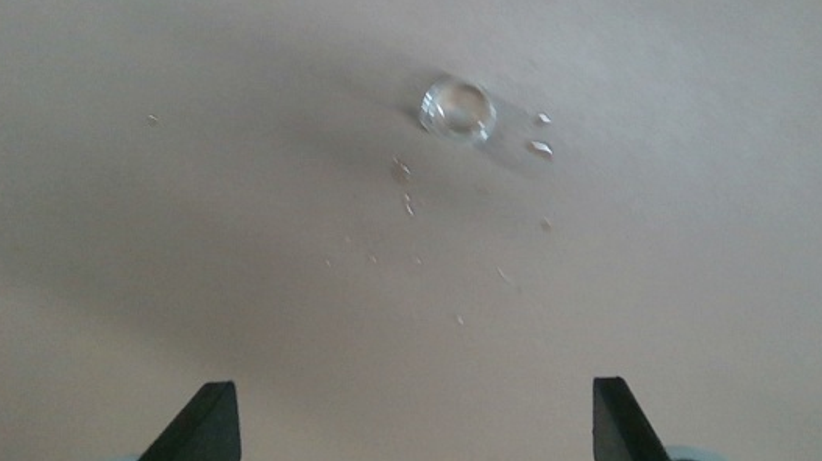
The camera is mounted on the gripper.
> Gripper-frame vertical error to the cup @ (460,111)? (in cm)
up: 6.7 cm
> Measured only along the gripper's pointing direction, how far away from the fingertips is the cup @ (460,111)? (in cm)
33.5 cm
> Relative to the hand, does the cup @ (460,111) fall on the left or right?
right
